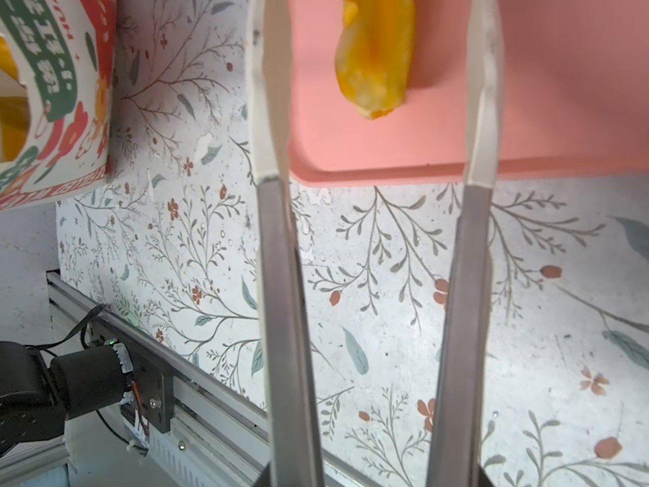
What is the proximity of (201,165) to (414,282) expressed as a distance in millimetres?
214

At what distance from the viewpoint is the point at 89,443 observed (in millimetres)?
608

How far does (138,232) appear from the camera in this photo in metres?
0.422

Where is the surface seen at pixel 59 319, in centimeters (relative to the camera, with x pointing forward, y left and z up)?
(65.5, 41.5, -11.7)

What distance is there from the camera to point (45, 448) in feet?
2.277

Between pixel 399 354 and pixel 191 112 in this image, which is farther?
pixel 191 112

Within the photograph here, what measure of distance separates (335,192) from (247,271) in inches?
4.17

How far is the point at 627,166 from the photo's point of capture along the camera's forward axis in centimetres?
11.9

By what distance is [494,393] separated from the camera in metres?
0.164

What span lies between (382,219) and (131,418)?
44.0 cm

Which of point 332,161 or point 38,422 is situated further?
point 38,422

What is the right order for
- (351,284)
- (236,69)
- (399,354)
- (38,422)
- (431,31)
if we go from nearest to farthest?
(431,31) → (399,354) → (351,284) → (236,69) → (38,422)

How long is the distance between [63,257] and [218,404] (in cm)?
40.0

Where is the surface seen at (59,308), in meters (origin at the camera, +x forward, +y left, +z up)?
(0.650, 0.411, -0.100)

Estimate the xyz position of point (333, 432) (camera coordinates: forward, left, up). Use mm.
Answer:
(241, -8, -118)

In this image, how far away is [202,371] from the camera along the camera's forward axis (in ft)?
1.179

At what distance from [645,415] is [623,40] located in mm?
130

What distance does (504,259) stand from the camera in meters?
0.158

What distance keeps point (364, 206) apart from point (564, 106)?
10.8 centimetres

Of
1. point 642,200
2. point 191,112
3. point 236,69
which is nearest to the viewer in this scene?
point 642,200

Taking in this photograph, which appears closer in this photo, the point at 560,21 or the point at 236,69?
the point at 560,21

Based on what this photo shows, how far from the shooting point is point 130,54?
0.398 metres

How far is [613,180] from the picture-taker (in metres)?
0.129
